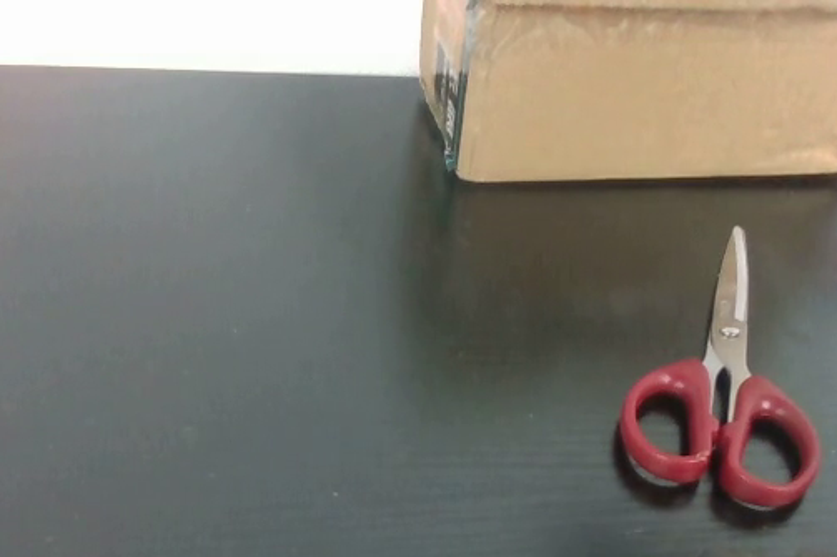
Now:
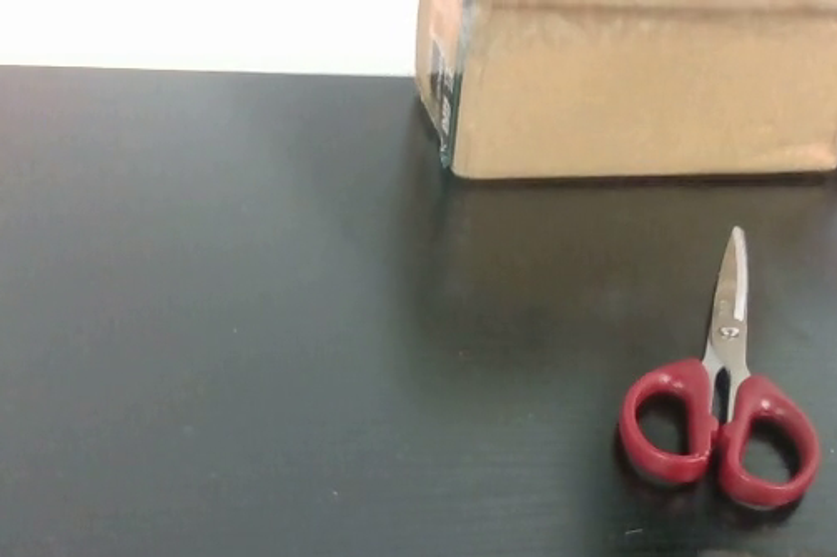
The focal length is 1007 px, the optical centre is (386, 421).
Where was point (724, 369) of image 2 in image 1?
[725, 370]
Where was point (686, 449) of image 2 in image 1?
[687, 450]
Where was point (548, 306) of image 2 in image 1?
[550, 309]
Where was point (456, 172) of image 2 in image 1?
[461, 175]
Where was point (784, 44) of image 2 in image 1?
[790, 46]
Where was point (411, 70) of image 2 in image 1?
[416, 70]
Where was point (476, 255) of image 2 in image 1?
[479, 257]
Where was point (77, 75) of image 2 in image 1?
[83, 76]
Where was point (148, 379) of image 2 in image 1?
[150, 380]
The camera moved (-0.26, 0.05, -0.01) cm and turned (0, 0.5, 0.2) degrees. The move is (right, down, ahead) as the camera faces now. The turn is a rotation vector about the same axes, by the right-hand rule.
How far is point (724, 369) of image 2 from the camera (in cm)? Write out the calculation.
In image 1: (725, 370)
Lens distortion: small
Corrected for the turn = (725, 370) rotated by (0, -0.5, -0.2) degrees = (715, 369)
Disparity in x = 715 − 724 = -9 px, too small to triangulate
Estimated depth ≈ 37.0 cm
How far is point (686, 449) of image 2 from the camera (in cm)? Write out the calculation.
In image 1: (687, 450)
Lens distortion: small
Corrected for the turn = (687, 450) rotated by (0, -0.5, -0.2) degrees = (678, 449)
Disparity in x = 678 − 686 = -8 px, too small to triangulate
Estimated depth ≈ 34.1 cm
